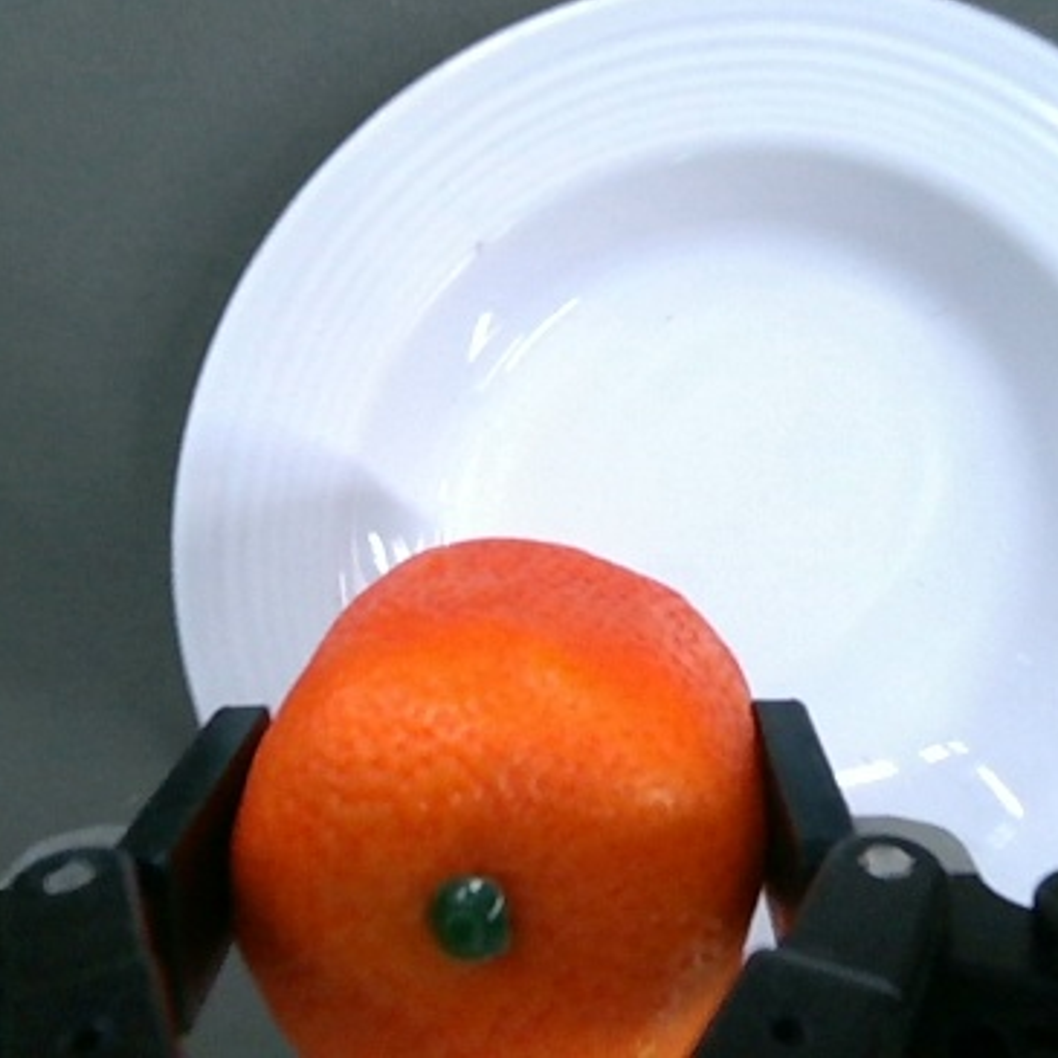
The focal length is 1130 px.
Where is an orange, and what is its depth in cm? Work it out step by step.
Position in the image: (502, 775)
Edges: (244, 798), (760, 798)
Size in pixels = 760 - 244 = 516 px
Real size: about 6.0 cm
Depth = focal length * real size / size in pixels = 1130 * 6.0 / 516 = 13.1 cm
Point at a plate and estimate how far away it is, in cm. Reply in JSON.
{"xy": [792, 291], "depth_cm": 23.1}
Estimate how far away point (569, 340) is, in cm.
23.1
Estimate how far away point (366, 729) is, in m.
0.125
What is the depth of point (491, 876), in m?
0.122
